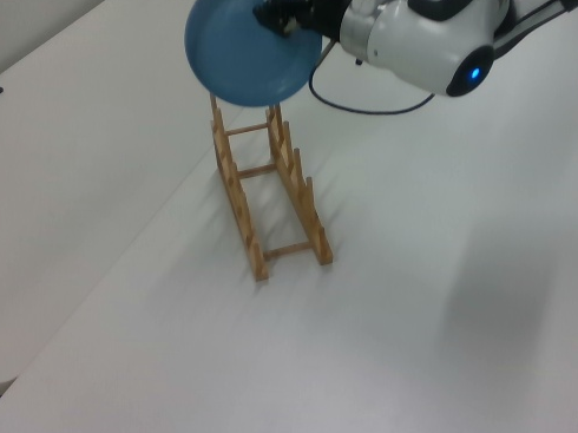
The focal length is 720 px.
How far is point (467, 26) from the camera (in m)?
0.81
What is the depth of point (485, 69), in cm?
83.3
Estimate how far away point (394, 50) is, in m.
0.85
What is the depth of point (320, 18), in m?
0.92
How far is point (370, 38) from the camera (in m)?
0.86
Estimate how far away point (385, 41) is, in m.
0.86
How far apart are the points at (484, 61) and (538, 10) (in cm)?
14.4
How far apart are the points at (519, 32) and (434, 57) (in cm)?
17.2
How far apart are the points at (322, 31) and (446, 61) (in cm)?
19.4
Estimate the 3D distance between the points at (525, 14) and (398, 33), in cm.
18.6
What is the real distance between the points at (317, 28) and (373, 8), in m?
0.10
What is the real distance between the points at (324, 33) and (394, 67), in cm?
12.4
